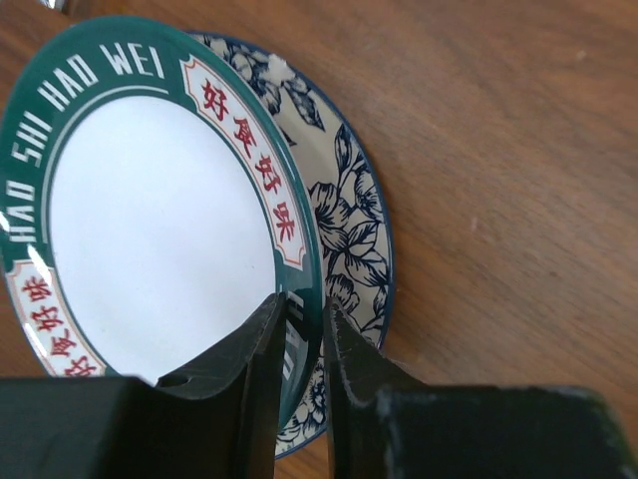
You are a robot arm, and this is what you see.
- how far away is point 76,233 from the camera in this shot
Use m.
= 0.204
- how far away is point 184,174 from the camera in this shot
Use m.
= 0.174
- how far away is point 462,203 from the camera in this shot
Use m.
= 0.174
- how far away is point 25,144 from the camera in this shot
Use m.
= 0.189
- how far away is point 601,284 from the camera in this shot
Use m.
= 0.162
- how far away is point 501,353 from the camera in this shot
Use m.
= 0.176
